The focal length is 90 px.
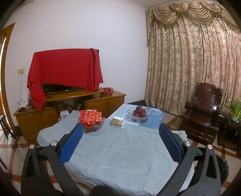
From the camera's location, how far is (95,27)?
4.792 feet

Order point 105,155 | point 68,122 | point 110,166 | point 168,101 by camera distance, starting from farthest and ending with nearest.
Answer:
1. point 168,101
2. point 68,122
3. point 105,155
4. point 110,166

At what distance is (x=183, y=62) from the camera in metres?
1.862

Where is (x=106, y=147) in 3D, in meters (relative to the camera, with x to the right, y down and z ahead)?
(-0.111, 0.352, 0.603)

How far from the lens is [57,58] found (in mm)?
1050

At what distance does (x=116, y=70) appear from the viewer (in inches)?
83.14

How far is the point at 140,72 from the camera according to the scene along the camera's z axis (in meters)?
2.628

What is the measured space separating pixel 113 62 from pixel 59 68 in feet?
3.996

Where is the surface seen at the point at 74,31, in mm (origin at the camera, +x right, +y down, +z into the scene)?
(-890, -1296, 1237)

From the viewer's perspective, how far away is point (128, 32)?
6.594 feet

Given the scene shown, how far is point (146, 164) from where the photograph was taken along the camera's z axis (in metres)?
0.456

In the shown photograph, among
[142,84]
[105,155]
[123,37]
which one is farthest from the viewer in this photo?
[142,84]

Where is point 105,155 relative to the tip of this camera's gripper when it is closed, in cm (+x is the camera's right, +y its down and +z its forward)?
(-10.7, 34.0, 40.0)

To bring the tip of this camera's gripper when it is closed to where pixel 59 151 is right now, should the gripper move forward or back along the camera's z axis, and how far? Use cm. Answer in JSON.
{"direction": "back", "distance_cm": 6.9}

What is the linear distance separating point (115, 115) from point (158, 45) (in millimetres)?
2490

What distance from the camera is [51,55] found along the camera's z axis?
0.970 meters

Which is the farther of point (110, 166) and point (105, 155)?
point (105, 155)

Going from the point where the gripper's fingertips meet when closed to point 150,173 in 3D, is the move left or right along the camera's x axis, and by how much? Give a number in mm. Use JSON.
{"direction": "right", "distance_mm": 167}

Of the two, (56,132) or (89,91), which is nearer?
(56,132)

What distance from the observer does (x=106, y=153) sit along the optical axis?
1.804 feet

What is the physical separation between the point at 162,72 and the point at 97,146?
250.6 cm

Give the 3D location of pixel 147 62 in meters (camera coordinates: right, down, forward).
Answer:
(0.822, -1.150, 2.730)

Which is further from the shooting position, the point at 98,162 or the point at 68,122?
the point at 68,122

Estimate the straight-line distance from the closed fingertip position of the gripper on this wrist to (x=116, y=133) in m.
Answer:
0.694

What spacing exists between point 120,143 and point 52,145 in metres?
0.668

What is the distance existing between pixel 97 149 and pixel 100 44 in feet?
6.208

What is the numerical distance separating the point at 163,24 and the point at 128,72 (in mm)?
1958
